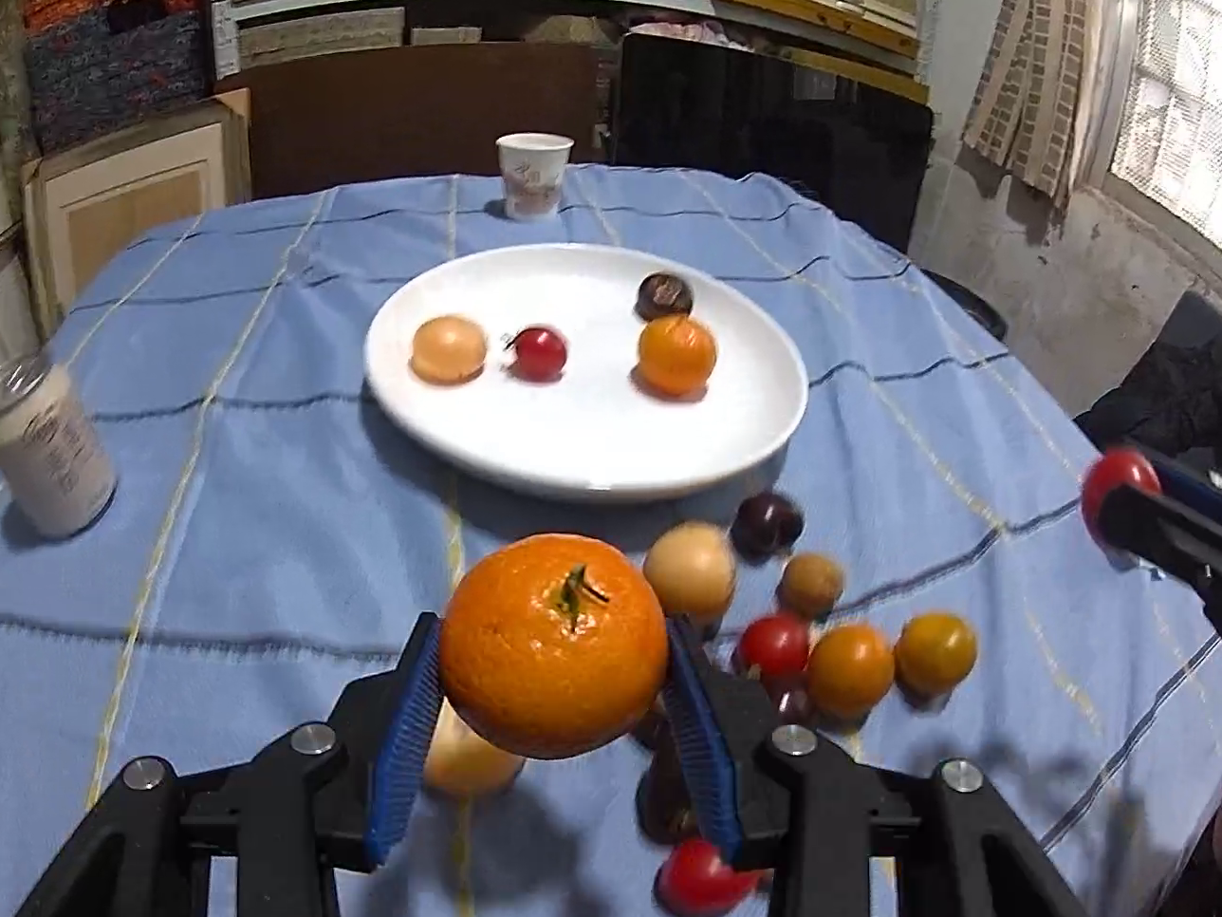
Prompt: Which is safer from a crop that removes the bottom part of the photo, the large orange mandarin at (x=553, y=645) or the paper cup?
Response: The paper cup

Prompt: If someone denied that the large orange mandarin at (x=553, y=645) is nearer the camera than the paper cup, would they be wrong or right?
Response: Wrong

